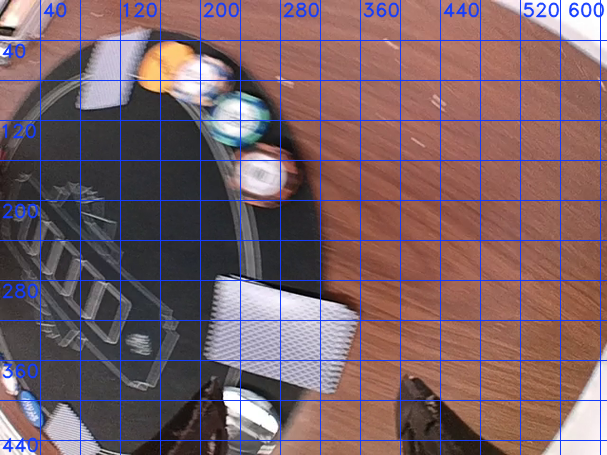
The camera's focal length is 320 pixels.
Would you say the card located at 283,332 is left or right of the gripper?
Left, I think.

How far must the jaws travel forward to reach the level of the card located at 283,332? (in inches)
Something like 4 inches.

